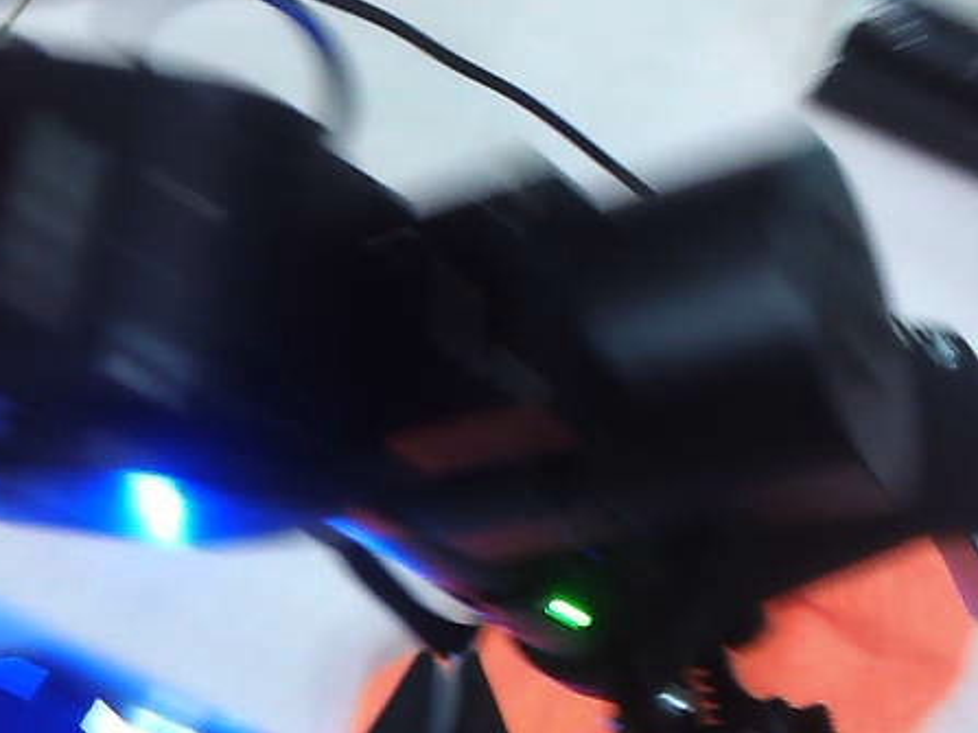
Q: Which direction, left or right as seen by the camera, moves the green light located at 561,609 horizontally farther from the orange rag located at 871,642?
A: left
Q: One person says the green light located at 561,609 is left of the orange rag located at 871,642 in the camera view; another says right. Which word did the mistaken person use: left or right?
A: right
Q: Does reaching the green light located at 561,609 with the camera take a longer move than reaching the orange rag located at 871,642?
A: no
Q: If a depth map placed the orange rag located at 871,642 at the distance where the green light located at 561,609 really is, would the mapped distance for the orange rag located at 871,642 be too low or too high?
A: too low
